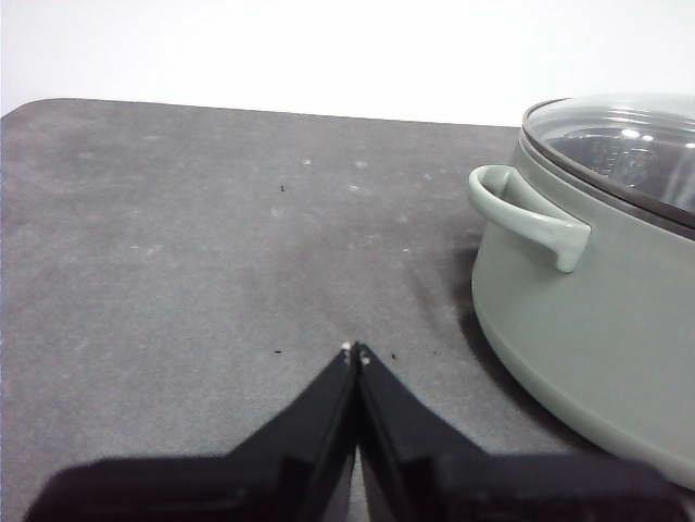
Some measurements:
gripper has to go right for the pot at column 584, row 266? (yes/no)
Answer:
yes
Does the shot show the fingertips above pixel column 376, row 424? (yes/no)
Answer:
Yes.
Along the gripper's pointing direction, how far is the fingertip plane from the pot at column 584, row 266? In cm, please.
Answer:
About 9.1 centimetres, forward only.
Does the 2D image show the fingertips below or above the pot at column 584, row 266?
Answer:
The fingertips appear below the pot at column 584, row 266 in the 2D image.
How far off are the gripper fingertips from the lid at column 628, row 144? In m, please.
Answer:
The fingertips are 0.283 metres from the lid at column 628, row 144.
